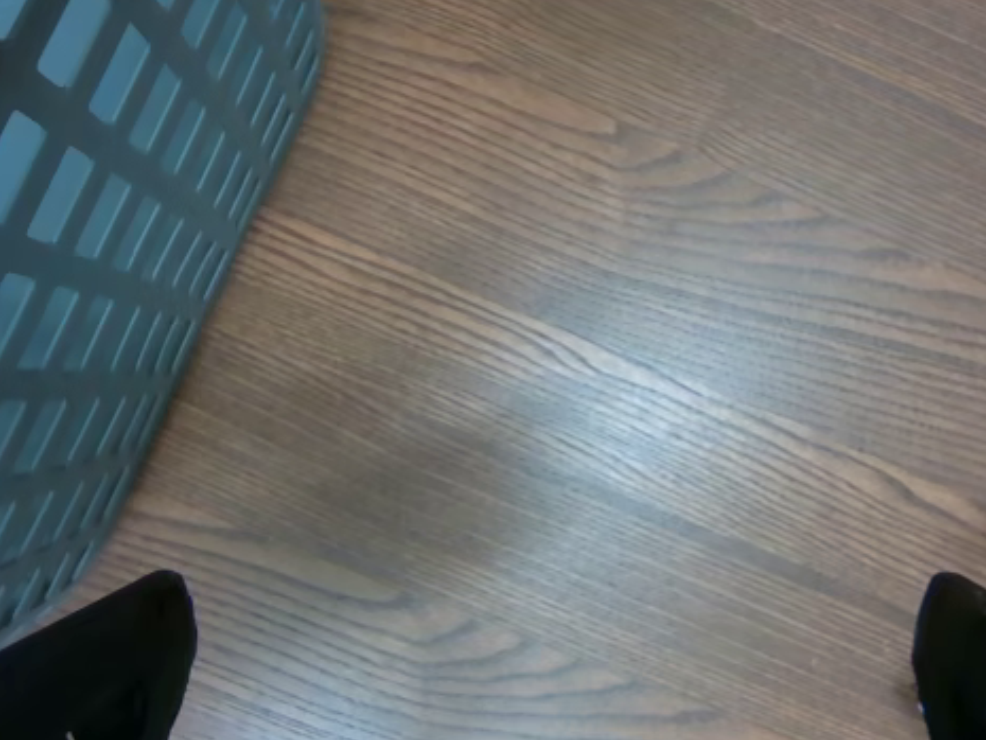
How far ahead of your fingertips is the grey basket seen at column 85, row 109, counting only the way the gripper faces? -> 4.6 in
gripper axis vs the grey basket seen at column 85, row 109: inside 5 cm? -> No
